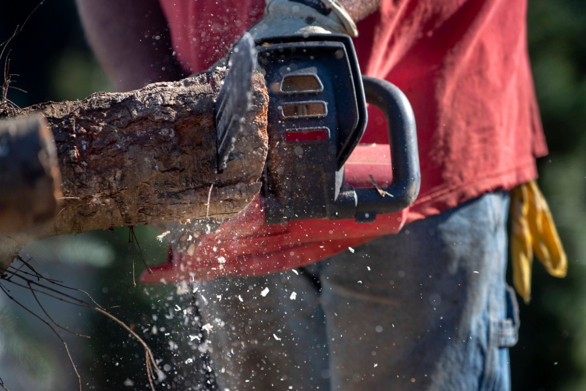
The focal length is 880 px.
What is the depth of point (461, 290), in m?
1.170
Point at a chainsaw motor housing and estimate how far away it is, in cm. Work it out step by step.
Location: (329, 131)
Opposite edges: (299, 35), (356, 220)
Size in the image = sqrt((356 - 299)^2 + (220 - 35)^2) = 194 px
True size ≈ 18.8 cm
Distance = focal length * true size / size in the image = 880 * 18.8 / 194 = 85.3 cm
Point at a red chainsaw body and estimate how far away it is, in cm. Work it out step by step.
Location: (283, 238)
Opposite edges: (142, 281), (390, 181)
Size in the image = sqrt((390 - 142)^2 + (281 - 181)^2) = 267 px
True size ≈ 33.5 cm
Distance = focal length * true size / size in the image = 880 * 33.5 / 267 = 110.4 cm
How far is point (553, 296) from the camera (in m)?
1.691
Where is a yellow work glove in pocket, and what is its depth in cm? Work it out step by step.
Location: (533, 238)
Opposite edges: (528, 182), (528, 302)
Size in the image = 302 - 182 = 120 px
True size ≈ 18.5 cm
Distance = focal length * true size / size in the image = 880 * 18.5 / 120 = 135.7 cm
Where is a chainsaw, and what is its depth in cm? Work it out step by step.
Location: (305, 163)
Opposite edges: (243, 274), (354, 51)
Size in the image = sqrt((354 - 243)^2 + (274 - 51)^2) = 249 px
True size ≈ 24.7 cm
Distance = focal length * true size / size in the image = 880 * 24.7 / 249 = 87.3 cm
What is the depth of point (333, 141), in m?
0.849
